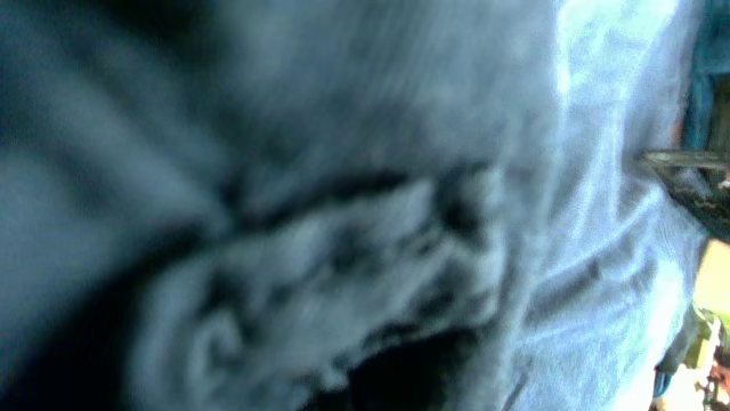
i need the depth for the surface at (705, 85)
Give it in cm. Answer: about 40.3cm
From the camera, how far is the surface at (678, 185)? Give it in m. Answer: about 0.274m
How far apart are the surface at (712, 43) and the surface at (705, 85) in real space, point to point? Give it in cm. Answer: about 4.2cm
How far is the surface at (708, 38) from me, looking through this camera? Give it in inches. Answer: about 15.2in
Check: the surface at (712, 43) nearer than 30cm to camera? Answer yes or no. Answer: no
